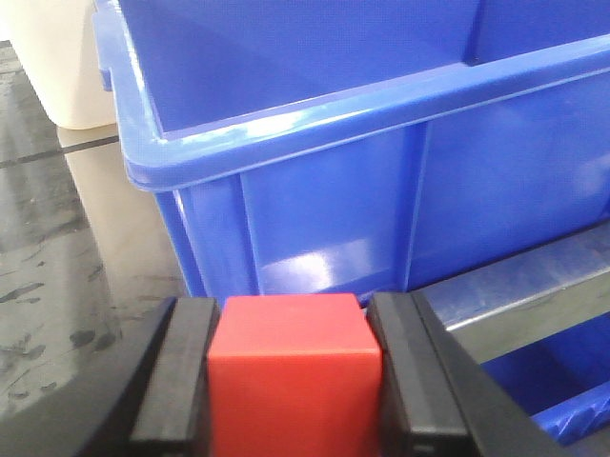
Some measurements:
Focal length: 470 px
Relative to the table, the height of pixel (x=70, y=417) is 8.0 inches.
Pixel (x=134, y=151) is 6.3 inches above the table.
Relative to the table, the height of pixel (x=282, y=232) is 3.5 inches.
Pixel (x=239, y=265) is 2.9 inches above the table.
